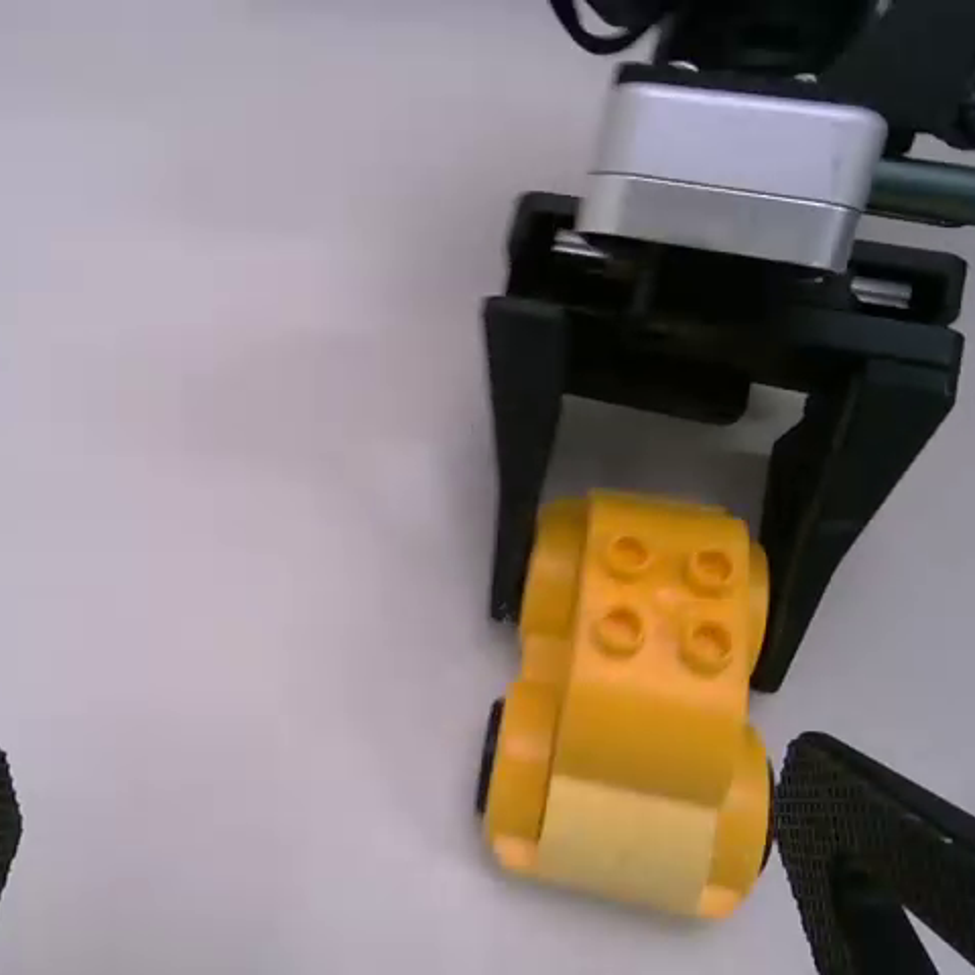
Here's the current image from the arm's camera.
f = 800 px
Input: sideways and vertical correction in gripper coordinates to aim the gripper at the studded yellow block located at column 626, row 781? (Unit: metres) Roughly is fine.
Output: right: 0.05 and down: 0.05
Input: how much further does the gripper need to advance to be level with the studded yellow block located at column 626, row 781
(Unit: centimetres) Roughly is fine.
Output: 5
